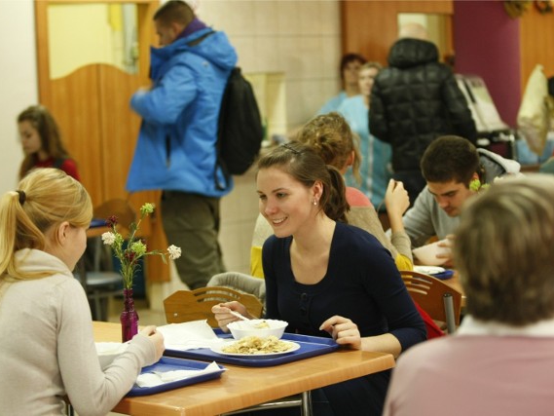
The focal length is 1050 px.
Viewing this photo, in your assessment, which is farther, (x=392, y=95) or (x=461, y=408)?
(x=392, y=95)

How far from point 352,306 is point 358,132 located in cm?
465

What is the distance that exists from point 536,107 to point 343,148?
16.9ft

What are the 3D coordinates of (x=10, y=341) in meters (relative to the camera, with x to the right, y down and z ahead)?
(-0.68, 0.34, 2.66)

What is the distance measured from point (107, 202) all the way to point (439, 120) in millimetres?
2324

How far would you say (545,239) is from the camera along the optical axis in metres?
1.57

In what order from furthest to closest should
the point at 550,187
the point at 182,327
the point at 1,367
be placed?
the point at 182,327, the point at 1,367, the point at 550,187

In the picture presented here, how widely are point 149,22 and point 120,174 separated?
113cm

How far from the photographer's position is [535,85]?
8974 millimetres

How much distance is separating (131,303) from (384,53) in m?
6.00

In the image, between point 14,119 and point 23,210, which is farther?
point 14,119

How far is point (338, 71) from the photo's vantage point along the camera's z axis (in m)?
8.72

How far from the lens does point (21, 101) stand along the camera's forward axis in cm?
712

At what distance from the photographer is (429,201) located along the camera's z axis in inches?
196

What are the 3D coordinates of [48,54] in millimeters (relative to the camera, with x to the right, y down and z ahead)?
(-1571, -1056, 7200)

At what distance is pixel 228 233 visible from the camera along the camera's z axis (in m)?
8.00

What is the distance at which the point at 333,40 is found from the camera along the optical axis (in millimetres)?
8673

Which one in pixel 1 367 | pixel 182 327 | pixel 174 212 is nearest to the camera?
pixel 1 367

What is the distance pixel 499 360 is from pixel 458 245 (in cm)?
19

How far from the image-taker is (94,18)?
29.2 feet

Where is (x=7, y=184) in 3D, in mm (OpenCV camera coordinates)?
(-1822, -158, 7086)

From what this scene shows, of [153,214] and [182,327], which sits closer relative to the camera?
[182,327]

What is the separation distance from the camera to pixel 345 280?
3.28m
